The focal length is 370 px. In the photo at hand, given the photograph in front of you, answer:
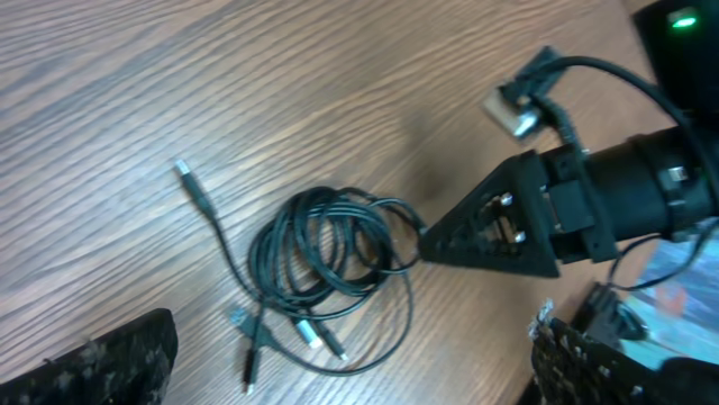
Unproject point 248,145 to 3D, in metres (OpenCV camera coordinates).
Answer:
(-0.092, -0.047, 0.301)

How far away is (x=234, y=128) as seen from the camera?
0.298 m

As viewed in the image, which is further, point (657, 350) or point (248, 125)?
point (657, 350)

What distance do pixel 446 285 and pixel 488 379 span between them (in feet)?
0.361

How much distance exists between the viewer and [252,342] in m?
0.277

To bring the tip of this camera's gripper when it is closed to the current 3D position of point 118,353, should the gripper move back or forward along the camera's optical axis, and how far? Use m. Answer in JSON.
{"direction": "back", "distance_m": 0.023}

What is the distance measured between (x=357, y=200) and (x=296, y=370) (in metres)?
0.152

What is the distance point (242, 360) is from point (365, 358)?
0.346 feet

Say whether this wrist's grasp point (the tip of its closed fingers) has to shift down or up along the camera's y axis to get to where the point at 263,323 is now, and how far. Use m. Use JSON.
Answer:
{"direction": "down", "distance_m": 0.061}

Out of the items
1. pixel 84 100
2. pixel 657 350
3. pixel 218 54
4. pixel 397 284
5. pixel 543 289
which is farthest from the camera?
pixel 657 350

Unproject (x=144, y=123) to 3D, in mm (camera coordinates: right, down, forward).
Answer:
(-161, -59, 269)

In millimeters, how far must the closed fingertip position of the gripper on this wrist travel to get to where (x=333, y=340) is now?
225

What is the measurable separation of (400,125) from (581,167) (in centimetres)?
20.5

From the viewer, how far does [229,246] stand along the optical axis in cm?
28.3

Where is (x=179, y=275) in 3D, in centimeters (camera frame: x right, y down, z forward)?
(-13.2, 5.3, 26.5)

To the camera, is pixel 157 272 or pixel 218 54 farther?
pixel 218 54

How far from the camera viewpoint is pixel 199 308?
0.268m

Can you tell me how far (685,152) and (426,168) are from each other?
21.5cm

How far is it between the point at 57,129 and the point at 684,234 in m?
0.396

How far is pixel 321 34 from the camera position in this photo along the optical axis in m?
0.347

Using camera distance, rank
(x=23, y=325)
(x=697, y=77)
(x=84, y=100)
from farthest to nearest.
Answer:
1. (x=84, y=100)
2. (x=23, y=325)
3. (x=697, y=77)

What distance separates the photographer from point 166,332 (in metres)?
0.091

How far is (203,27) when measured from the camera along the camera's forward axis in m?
0.298

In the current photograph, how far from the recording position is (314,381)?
29.8 cm

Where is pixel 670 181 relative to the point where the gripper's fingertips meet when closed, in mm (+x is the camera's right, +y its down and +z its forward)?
(164, -45, 95)

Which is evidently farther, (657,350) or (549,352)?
(657,350)

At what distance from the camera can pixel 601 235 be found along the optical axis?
7.34 inches
